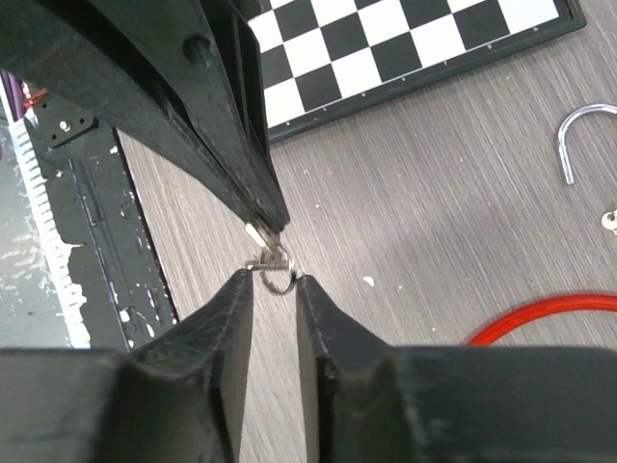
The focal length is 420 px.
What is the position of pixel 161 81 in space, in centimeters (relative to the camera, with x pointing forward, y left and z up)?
(11.9, 4.3, 4.4)

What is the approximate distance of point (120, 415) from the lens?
42 millimetres

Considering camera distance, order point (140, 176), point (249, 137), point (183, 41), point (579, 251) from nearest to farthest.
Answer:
point (183, 41) → point (249, 137) → point (579, 251) → point (140, 176)

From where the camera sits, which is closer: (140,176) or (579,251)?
(579,251)

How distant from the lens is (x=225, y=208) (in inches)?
16.15

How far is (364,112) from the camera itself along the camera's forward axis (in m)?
0.39

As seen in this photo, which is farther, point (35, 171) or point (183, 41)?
point (35, 171)

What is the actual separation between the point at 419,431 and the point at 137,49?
11.5 centimetres

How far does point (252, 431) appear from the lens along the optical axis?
0.39 meters

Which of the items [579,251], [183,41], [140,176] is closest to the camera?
[183,41]

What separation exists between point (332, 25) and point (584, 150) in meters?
0.24

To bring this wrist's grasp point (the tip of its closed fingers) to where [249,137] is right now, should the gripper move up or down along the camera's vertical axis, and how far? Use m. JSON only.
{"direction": "up", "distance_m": 0.050}

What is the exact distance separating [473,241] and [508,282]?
4.3 centimetres

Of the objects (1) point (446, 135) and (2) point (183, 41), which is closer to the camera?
(2) point (183, 41)

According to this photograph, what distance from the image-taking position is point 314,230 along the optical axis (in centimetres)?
39.0

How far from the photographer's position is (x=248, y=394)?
396 mm

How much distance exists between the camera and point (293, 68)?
381 millimetres

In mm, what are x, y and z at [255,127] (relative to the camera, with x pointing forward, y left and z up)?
(171, 22, 43)

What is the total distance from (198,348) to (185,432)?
2.0cm

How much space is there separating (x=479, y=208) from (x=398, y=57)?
14.7 centimetres

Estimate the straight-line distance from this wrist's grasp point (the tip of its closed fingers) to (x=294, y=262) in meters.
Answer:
0.24

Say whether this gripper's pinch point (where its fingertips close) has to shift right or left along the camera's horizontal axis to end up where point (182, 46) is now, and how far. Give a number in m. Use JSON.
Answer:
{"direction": "left", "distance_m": 0.021}

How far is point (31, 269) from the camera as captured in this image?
45.0 cm

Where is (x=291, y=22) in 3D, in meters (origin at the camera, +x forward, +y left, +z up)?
(0.383, 0.016, 0.193)

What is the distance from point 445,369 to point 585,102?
1.309 ft

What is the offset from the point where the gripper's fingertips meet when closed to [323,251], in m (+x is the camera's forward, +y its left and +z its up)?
(0.239, -0.026, -0.001)

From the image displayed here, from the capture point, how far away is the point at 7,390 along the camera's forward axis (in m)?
0.03
